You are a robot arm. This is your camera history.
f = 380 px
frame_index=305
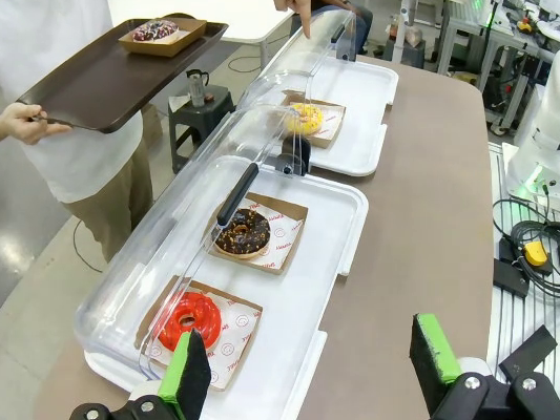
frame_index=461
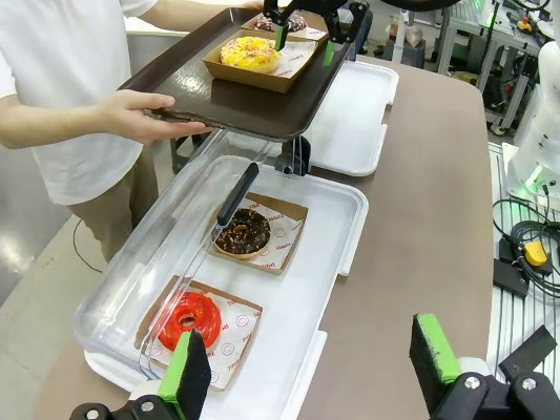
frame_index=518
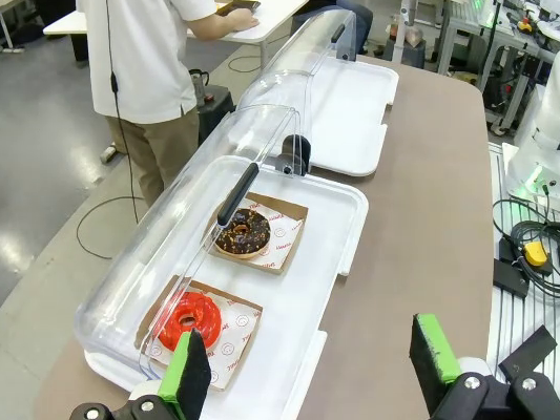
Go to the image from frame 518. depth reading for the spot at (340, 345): 50 centimetres
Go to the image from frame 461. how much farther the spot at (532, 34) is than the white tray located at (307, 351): 141 centimetres
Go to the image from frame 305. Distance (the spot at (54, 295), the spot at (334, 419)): 150 centimetres
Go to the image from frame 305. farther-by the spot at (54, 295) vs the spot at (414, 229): 83 centimetres
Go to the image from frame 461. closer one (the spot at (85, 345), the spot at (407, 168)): the spot at (85, 345)
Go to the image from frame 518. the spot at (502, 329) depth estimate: 66 centimetres
